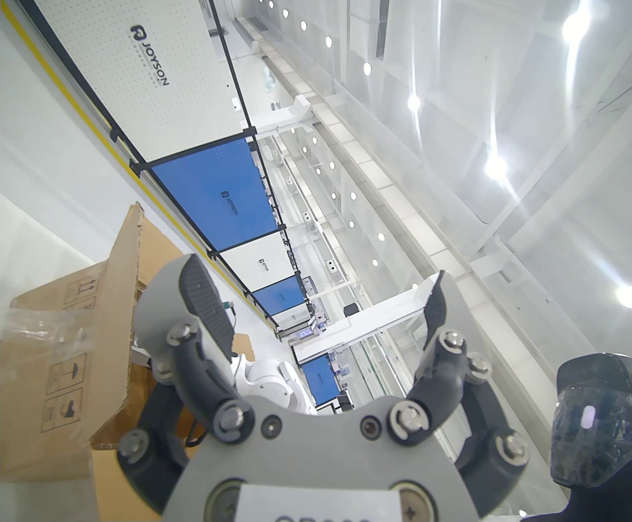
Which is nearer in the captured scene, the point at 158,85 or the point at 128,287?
the point at 128,287

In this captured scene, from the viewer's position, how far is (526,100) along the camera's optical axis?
3094mm

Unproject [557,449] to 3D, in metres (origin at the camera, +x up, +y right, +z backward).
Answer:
(-0.299, 0.372, -0.326)

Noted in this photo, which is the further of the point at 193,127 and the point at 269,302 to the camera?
the point at 269,302

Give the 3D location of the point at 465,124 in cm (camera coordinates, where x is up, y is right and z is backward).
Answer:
(244.7, 255.7, -409.2)

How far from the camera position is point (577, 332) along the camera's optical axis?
355.5 cm

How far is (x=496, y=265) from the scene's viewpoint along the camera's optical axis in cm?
454.9

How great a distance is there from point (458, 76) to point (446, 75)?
0.867ft

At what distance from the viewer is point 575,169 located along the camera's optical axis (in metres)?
2.864

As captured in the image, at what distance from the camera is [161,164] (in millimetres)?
2165

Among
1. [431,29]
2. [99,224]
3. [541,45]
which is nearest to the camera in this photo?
[99,224]

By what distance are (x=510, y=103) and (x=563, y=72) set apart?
793mm

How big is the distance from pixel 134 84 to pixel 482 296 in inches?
244.06

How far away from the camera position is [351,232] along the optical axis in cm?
797.6

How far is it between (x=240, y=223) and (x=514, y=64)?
4415 millimetres

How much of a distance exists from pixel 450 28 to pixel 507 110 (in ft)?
5.545

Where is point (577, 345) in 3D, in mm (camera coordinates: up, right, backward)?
(-1419, 4272, -3603)

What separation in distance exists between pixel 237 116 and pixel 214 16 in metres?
0.697

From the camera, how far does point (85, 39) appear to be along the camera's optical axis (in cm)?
135.2

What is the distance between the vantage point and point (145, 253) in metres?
0.397

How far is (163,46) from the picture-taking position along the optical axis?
1.548m

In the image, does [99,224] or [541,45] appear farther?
[541,45]

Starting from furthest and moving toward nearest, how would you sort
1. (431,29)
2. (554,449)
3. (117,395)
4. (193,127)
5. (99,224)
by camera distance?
(431,29)
(193,127)
(99,224)
(554,449)
(117,395)
